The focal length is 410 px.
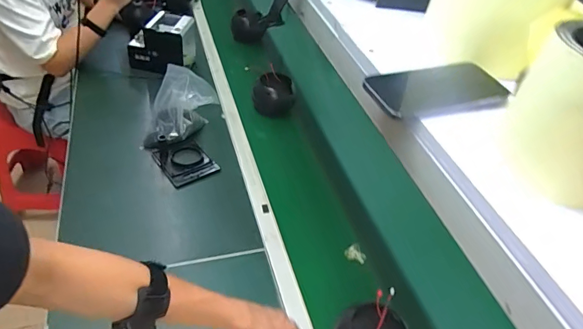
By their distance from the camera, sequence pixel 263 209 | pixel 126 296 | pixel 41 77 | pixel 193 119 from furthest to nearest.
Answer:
pixel 41 77 → pixel 193 119 → pixel 263 209 → pixel 126 296

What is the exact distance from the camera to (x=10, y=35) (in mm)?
1180

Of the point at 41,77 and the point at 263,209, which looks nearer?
the point at 263,209

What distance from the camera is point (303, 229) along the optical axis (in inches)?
46.46

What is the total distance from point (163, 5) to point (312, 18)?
101.4cm

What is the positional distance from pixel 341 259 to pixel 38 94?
1096 mm

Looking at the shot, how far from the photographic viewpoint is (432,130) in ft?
1.266

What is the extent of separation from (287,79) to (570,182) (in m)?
0.930

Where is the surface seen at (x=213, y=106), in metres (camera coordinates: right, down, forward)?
(-0.223, -0.165, 1.178)

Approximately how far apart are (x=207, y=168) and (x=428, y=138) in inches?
27.45

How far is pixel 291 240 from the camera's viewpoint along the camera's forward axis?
1182mm

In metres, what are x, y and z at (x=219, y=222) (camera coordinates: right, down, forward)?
(-0.154, 0.122, 0.871)

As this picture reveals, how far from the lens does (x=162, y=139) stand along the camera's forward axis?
1005mm

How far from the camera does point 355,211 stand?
1136 millimetres

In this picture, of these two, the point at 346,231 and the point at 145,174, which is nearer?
the point at 145,174

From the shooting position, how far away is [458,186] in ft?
1.289

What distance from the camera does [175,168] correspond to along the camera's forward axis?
988 millimetres

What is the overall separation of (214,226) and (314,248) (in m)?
0.380

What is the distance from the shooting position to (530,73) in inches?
13.09

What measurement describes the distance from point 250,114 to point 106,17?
1.733 ft

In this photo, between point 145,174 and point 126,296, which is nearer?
point 126,296

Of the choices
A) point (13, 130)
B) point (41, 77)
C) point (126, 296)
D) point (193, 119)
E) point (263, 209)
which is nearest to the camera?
point (126, 296)

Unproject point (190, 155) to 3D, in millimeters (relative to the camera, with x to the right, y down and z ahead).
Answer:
(-254, -22, 1029)
